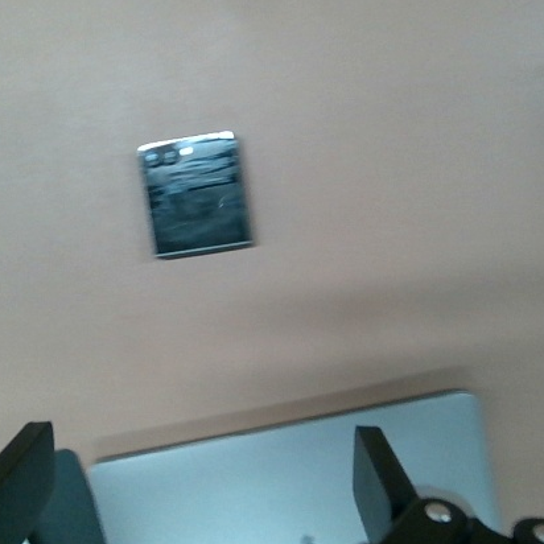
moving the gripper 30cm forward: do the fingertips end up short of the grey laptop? No.
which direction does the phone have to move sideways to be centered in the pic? Right.
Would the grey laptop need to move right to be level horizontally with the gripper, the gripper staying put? No.
